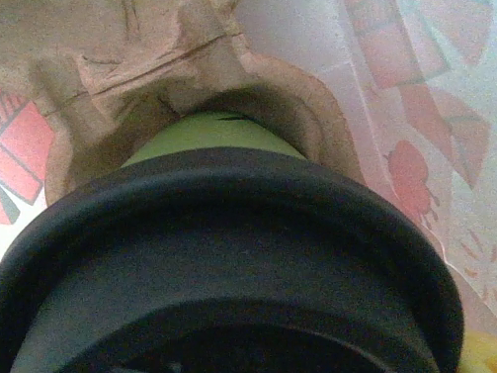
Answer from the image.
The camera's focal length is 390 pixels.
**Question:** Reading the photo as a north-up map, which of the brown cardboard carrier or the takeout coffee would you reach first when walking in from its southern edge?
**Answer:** the takeout coffee

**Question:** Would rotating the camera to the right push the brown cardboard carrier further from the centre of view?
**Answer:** yes

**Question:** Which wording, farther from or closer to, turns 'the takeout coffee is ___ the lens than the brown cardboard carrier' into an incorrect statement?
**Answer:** farther from

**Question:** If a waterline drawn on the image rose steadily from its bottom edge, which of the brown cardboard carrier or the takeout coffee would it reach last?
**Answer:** the brown cardboard carrier

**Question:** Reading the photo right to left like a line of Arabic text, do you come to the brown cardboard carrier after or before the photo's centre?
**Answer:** after

